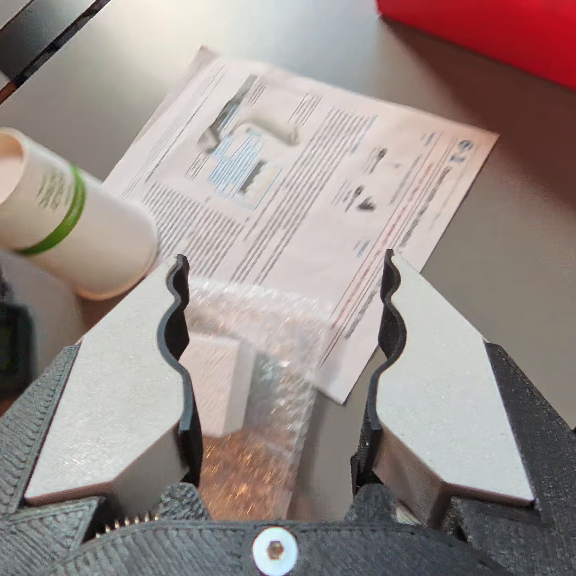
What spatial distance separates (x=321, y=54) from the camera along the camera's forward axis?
1.079 feet

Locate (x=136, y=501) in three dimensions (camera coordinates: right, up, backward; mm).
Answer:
(-27, -37, -66)

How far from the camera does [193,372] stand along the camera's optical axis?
200 millimetres

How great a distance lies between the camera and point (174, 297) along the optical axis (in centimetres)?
10.6

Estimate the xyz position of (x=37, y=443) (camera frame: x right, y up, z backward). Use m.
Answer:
(-0.045, -0.028, -0.068)

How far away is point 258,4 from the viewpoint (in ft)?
1.21

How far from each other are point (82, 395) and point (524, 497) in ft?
0.27

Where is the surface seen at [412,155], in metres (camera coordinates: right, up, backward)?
(0.090, 0.097, -0.277)

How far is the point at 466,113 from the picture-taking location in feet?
0.91

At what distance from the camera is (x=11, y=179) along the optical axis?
0.710ft

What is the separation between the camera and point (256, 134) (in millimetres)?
318

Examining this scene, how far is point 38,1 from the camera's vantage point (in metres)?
0.46

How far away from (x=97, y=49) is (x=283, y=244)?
0.33 meters

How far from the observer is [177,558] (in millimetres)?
49
